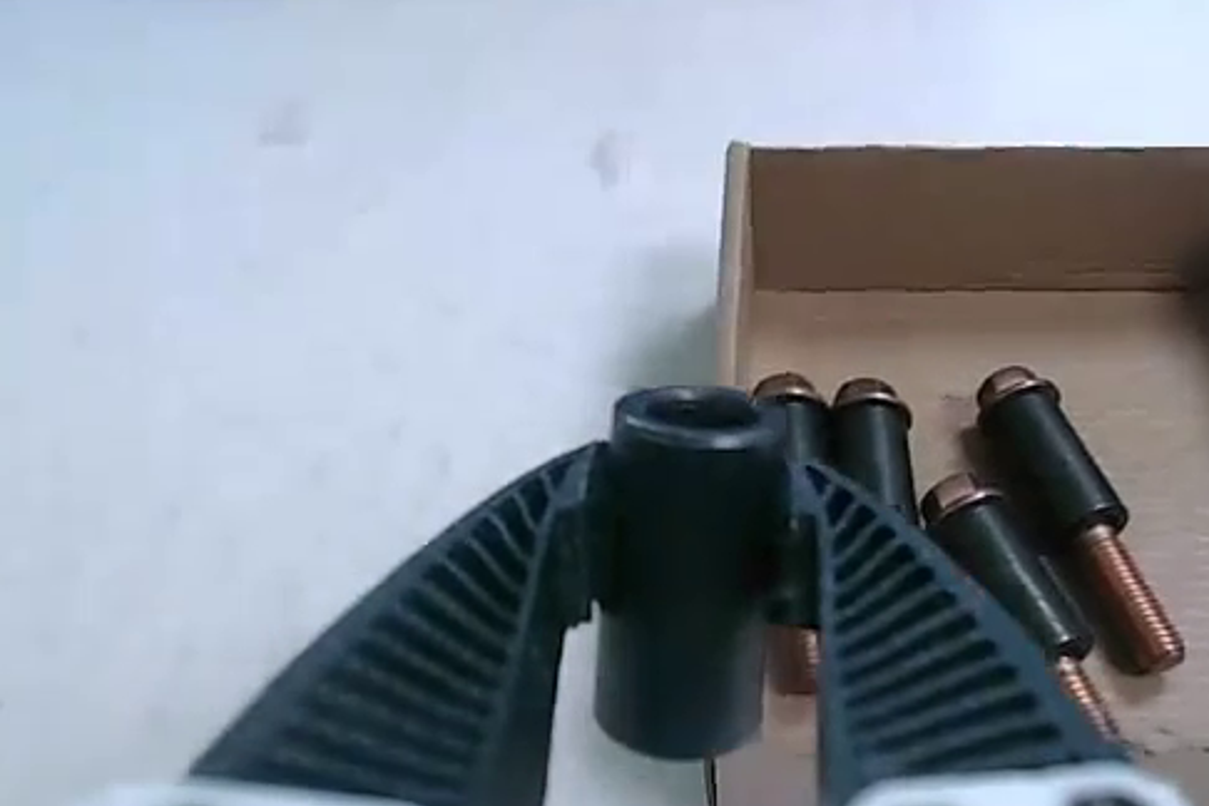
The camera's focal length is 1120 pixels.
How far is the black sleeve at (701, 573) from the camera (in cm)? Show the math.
Actual span ≈ 2.1 cm
Edges: (599, 566), (782, 580)
Span in the image = √((782 - 599)² + (580 - 566)²) = 184 px
Distance = focal length · actual span / span in the image = 1120 · 2.1 / 184 = 12.8 cm
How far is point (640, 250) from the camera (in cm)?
33.2
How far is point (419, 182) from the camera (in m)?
0.360
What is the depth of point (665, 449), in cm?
11.9
